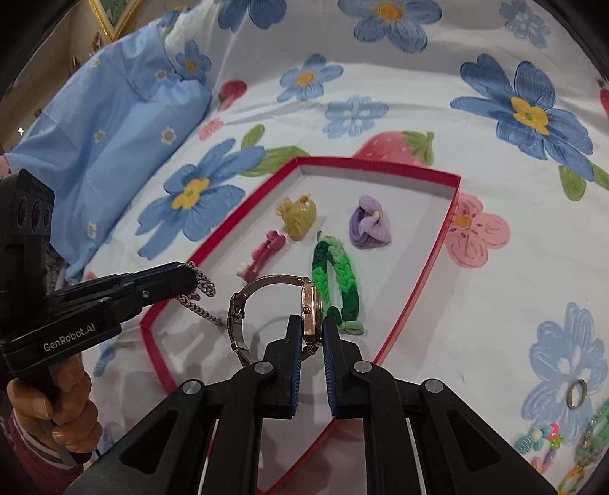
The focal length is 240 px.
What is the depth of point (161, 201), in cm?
39.3
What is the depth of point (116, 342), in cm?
18.3
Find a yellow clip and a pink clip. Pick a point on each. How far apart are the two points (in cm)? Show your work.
Yellow clip: at (298, 217), depth ≈ 22.3 cm
Pink clip: at (262, 252), depth ≈ 22.1 cm
Gap in the image plane ≈ 4.8 cm
Depth gap = 22.3 - 22.1 = 0.2 cm
Straight-line distance = √(gap in the image plane² + depth gap²) = √(4.8² + 0.2²) = 4.8 cm
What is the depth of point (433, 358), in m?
0.126
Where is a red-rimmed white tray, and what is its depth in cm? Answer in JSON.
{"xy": [447, 225], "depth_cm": 16.2}
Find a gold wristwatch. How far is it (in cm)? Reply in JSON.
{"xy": [266, 307], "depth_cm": 19.3}
